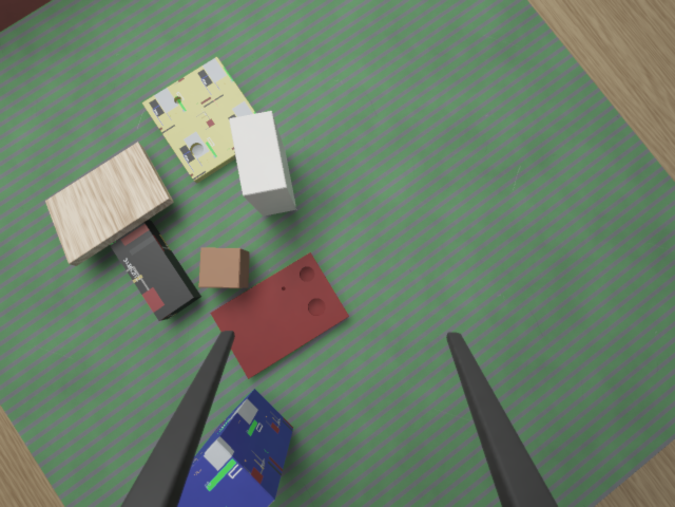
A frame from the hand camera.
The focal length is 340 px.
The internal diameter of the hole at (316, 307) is 19mm.
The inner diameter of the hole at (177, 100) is 9mm.
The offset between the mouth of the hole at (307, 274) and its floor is 6mm.
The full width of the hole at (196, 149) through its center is 15mm.
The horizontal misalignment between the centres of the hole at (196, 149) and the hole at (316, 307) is 218mm.
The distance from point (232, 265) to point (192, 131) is 163mm.
